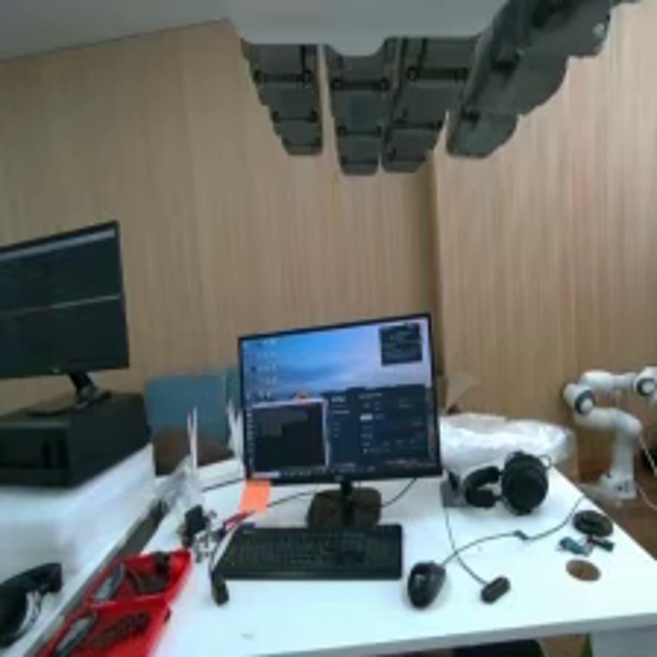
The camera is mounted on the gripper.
(1) How far does the camera sit from the monitor at 341,403 in m?
Solution: Estimated at 1.09 metres.
(2) Give me the range from the camera to the desk at 482,602. (in m)
Solution: It's about 0.77 metres away.
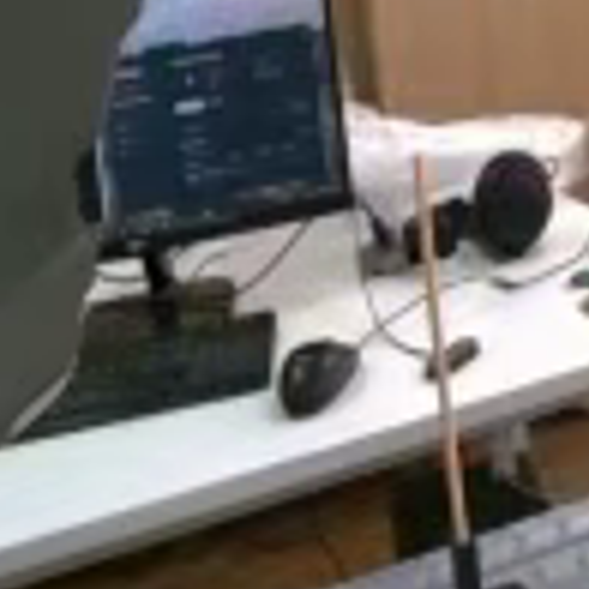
(3) How far does the camera sit from the white desk at 357,423 in m?
Solution: Estimated at 0.76 metres.
(4) Give me the range from the camera to pixel 459,51. (in m)
Solution: It's about 2.62 metres away.
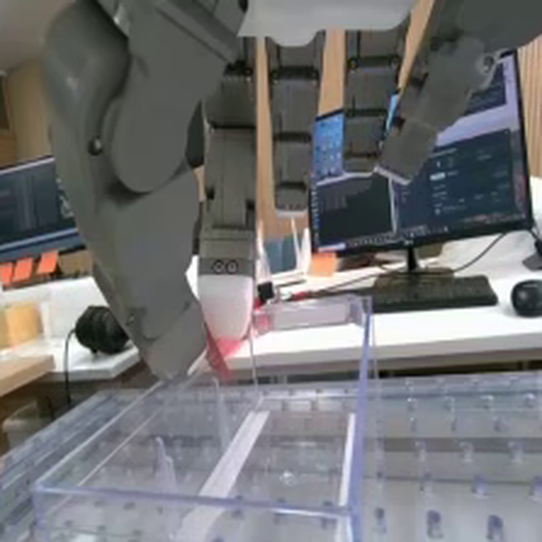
(5) How far does the camera sit from pixel 463,312 in m?
Solution: Estimated at 0.62 metres.
(6) Give me the range from the camera to the monitor at 460,183. (in m)
Solution: It's about 0.81 metres away.
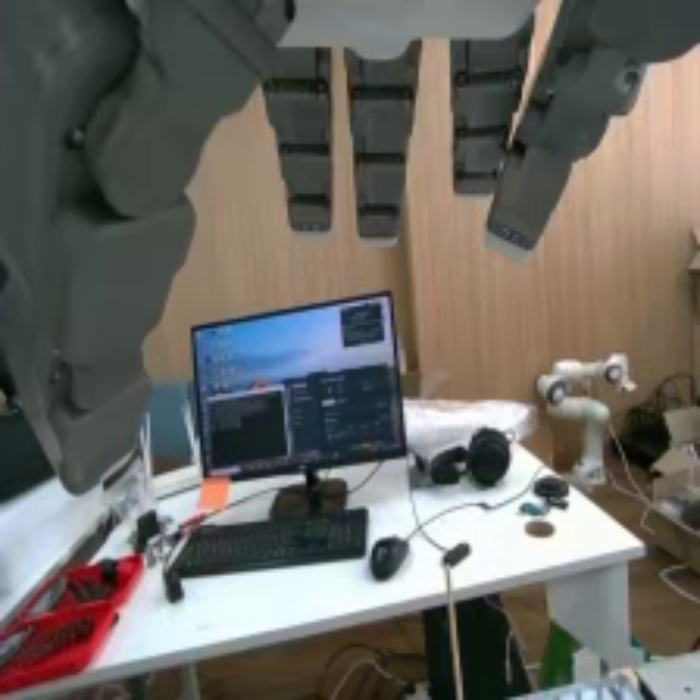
(7) How far does the camera sit from the keyboard at 270,545 in m?
Solution: Estimated at 0.96 metres.
(8) Give me the range from the camera to the monitor at 298,392. (in m)
Solution: It's about 1.11 metres away.
